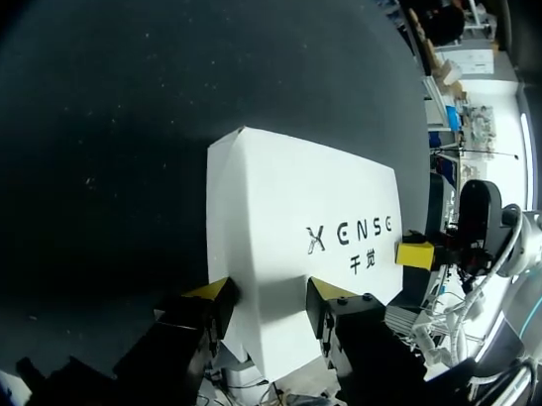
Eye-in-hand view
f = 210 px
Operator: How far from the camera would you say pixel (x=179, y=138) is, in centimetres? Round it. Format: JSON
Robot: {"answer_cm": 12}
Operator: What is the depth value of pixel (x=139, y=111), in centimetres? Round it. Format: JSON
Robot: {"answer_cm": 10}
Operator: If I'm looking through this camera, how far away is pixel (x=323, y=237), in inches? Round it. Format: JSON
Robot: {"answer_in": 5}
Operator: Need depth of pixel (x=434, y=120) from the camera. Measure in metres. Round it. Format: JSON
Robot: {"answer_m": 2.37}
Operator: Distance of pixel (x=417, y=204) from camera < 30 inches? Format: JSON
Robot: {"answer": true}
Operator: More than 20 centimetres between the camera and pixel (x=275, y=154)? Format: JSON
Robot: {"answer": false}
